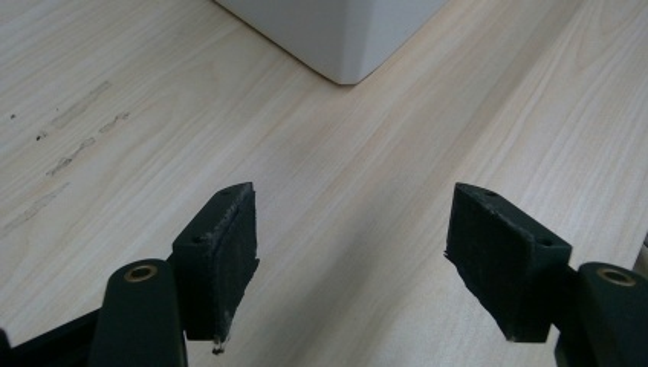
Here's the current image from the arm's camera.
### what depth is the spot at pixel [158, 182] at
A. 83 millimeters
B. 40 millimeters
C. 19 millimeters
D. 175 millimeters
D

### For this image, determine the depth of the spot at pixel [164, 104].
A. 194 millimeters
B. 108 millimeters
A

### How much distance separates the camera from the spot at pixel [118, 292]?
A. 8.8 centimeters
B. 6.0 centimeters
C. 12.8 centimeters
B

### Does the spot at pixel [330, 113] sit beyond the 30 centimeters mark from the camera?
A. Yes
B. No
B

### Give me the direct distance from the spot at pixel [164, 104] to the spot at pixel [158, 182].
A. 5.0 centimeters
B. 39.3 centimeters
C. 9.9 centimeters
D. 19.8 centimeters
A

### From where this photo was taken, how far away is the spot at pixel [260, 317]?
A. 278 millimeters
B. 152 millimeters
B

